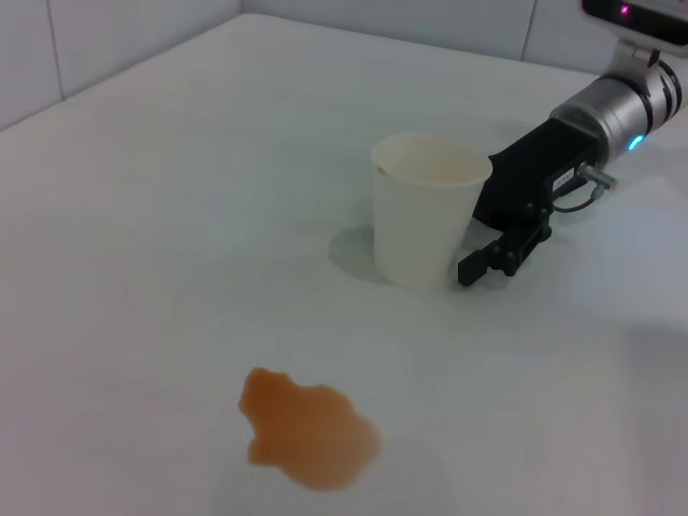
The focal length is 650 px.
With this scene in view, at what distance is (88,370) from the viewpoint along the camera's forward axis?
340 millimetres

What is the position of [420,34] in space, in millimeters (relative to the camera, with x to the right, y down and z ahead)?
(110, -297, 864)

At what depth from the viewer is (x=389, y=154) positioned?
40.8cm

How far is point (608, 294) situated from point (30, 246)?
377 millimetres

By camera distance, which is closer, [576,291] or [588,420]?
[588,420]

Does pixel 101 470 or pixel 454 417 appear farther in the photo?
pixel 454 417

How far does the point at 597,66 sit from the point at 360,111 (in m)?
0.350

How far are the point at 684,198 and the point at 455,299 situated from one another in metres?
0.275

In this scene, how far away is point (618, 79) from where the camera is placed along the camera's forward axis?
0.474 metres

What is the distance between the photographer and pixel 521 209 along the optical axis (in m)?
0.419

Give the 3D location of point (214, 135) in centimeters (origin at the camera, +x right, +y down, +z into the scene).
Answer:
(-10.8, -11.1, 58.1)

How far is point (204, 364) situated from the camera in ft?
1.146

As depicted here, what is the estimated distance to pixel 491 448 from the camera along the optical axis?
0.321 meters

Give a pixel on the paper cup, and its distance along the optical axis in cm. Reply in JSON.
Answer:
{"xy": [421, 220], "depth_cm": 38.4}

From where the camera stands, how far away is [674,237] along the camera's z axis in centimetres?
50.6

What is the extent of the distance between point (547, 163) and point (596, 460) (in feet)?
0.649

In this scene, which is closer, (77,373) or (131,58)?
(77,373)

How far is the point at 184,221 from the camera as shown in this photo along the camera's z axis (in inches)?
18.22
